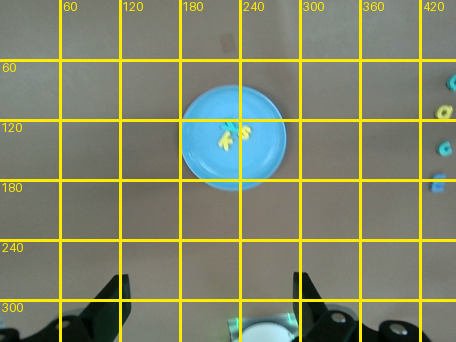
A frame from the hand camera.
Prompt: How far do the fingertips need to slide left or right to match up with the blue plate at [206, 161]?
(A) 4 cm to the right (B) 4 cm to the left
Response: B

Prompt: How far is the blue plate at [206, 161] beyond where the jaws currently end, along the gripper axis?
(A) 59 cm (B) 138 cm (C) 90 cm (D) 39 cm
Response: D

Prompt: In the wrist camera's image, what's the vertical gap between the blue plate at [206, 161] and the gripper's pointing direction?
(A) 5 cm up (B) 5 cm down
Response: A

